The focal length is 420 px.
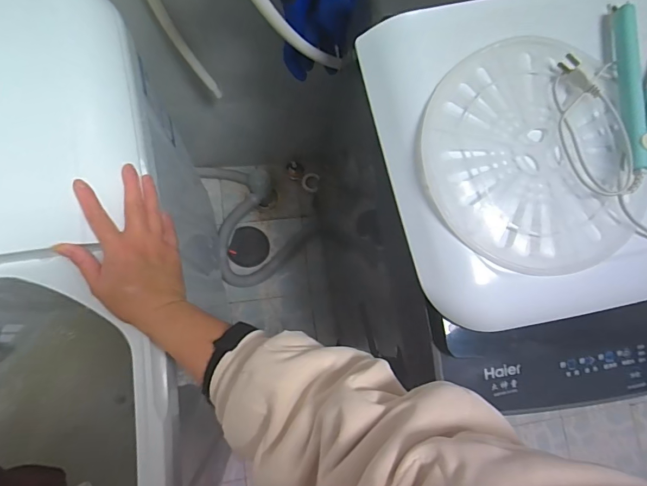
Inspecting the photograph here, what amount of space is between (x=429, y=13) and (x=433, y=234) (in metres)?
0.22

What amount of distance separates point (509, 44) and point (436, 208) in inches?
7.36

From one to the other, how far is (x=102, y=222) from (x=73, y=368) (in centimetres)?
60.9

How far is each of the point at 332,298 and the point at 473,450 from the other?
3.278 ft

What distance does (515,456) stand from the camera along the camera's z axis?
8.04 inches

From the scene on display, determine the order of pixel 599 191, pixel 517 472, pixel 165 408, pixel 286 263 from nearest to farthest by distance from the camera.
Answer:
pixel 517 472 → pixel 599 191 → pixel 165 408 → pixel 286 263

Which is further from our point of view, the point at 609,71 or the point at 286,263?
the point at 286,263

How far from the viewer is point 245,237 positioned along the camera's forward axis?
4.296 ft

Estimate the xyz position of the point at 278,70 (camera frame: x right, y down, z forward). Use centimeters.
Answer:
(-9.8, -38.2, 93.0)

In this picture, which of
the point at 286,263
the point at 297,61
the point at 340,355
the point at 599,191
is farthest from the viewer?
the point at 286,263

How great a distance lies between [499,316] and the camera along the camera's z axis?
1.364 ft

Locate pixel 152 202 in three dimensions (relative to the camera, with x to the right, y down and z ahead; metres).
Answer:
(-0.183, -0.044, 0.461)

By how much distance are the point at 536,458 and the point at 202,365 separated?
10.68 inches

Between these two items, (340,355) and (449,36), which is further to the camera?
(449,36)

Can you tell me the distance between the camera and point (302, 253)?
1.32 m

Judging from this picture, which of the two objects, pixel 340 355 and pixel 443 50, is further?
pixel 443 50

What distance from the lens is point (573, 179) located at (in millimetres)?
394

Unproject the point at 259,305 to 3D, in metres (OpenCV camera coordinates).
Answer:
(-0.190, 0.187, 1.259)

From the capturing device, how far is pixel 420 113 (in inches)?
15.98

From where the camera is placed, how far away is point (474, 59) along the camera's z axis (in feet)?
1.34

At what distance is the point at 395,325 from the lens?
1.924 feet

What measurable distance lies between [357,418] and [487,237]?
213 millimetres

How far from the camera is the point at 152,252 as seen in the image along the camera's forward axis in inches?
17.23
